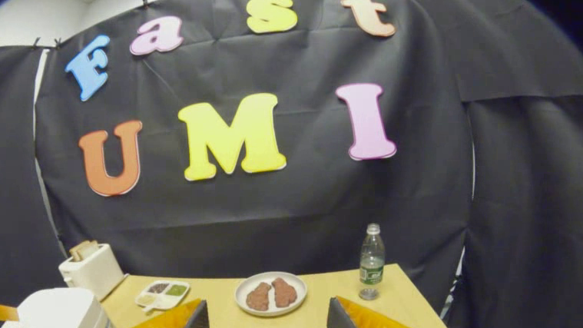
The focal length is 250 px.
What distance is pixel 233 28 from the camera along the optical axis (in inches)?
33.94

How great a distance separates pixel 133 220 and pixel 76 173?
0.355 m

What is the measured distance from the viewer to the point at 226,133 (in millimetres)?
852

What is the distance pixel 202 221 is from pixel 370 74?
88.5 cm

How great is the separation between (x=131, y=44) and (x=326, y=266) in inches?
52.93

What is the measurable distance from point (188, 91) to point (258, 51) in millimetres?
315

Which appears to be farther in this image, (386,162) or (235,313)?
(386,162)

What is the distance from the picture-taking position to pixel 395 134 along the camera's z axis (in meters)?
0.857

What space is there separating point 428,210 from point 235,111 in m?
0.840

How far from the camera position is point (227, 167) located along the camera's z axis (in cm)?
84.5

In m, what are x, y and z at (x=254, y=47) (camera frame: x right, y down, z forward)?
(-0.126, -0.527, 0.864)

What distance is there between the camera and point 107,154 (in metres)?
0.788

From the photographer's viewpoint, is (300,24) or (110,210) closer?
(110,210)

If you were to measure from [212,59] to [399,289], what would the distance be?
1081 mm

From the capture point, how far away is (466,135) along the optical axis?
33.54 inches

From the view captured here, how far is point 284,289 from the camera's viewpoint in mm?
611

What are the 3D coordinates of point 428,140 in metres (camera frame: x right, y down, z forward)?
(0.529, -0.124, 0.856)

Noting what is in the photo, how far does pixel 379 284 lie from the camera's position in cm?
53.5

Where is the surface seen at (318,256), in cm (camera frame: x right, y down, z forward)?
(10.4, 37.7, 83.7)

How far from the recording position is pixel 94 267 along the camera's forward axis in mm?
548
